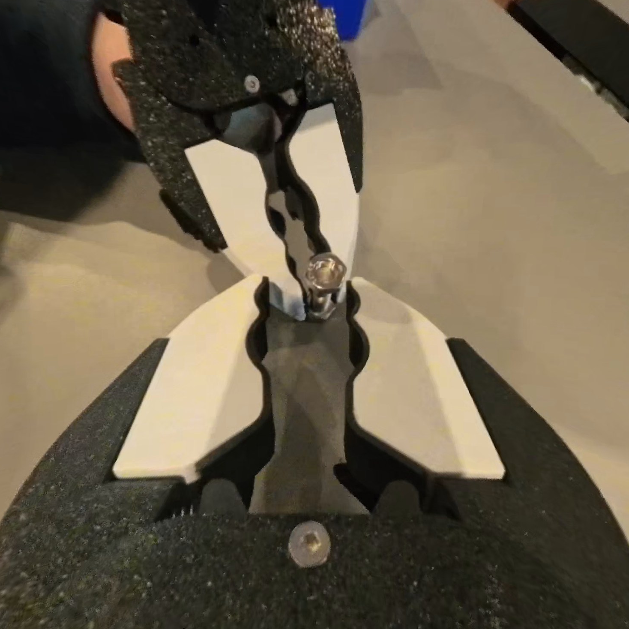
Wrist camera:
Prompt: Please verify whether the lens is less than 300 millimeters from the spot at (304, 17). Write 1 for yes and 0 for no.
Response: 1

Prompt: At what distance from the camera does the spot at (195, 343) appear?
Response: 9.1 centimeters

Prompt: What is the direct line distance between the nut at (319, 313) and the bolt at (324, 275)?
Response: 2.9 centimeters

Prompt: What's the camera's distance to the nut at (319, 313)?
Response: 17.3 centimeters

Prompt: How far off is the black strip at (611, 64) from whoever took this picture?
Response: 30.7 centimeters

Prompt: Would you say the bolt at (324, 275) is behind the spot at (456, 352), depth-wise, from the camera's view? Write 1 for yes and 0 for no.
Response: 1

